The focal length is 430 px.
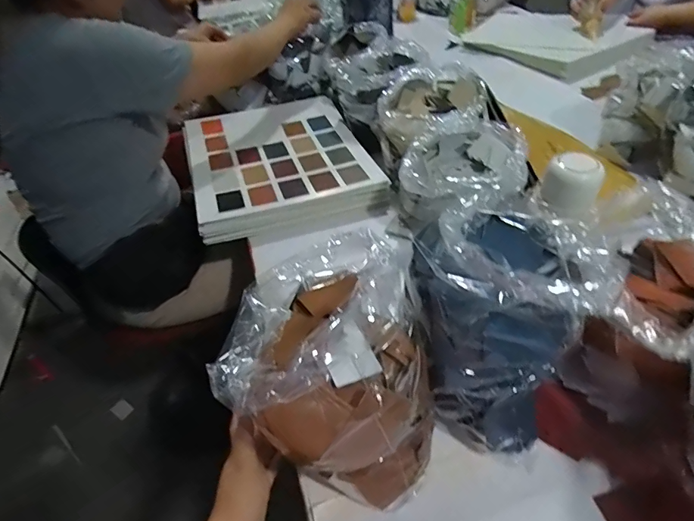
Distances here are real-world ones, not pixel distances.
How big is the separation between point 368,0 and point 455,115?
752mm

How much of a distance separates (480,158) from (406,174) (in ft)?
0.39

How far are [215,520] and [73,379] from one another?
1.49m

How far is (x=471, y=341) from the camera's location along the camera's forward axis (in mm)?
408

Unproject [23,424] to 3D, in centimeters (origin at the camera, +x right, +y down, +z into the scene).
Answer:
(-110.4, 55.7, 146.5)

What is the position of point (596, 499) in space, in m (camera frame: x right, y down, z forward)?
(0.256, 0.245, 0.444)

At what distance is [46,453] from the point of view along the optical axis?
1401 mm

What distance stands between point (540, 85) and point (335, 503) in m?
1.22

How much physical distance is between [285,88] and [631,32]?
1138 mm

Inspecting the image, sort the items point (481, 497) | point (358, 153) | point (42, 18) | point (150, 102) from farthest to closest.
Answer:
point (358, 153) > point (150, 102) > point (42, 18) > point (481, 497)

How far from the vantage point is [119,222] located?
0.81 m

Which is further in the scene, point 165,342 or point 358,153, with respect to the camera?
point 165,342

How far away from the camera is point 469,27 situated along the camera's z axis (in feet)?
5.37

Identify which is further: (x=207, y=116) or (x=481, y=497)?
(x=207, y=116)

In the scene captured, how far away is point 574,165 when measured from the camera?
54.1 cm

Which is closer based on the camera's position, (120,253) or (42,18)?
(42,18)

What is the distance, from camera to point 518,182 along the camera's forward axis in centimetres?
66.3

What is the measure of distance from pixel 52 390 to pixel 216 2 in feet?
6.04

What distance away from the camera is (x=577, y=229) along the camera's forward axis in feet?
1.71

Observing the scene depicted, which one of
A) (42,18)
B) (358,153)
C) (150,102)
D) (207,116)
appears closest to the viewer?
(42,18)

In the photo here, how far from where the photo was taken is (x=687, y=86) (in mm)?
772

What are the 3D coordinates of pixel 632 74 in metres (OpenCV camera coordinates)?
(0.579, -0.378, 0.879)

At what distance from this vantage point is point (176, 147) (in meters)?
1.07
